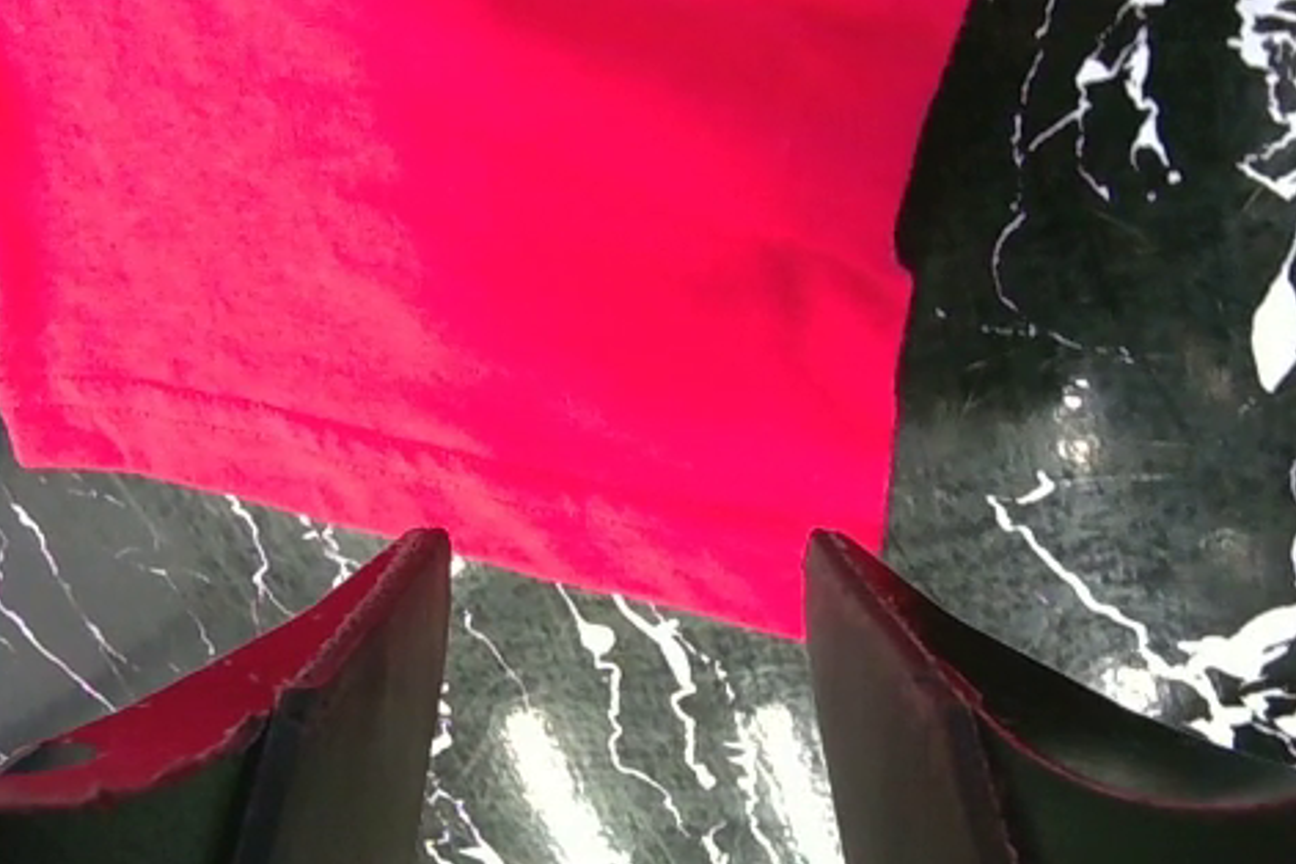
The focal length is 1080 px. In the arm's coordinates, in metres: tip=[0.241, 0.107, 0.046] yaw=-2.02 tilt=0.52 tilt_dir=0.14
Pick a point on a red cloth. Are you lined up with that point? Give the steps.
Red cloth: pixel (414, 125)
Where the gripper would land: (691, 443)
Offset right in the image ≈ -0.045 m
Offset up in the image ≈ 0.050 m
Image right, in the arm's axes = (cos(yaw), sin(yaw)) = (cos(-2.02), sin(-2.02)) = (-0.434, -0.901)
Image up, in the arm's axes = (-sin(yaw), cos(yaw)) = (0.901, -0.434)
Move = offset right * image right + offset up * image up = -0.045 * (-0.434, -0.901) + 0.050 * (0.901, -0.434) = (0.065, 0.019) m
Target = tip + move = (0.241, 0.107) + (0.065, 0.019) = (0.306, 0.126) m
Distance to move = sqrt(0.065^2 + 0.019^2) = 0.068 m
Lined up (within 0.02 m)? 0.068 >= 0.02, so no
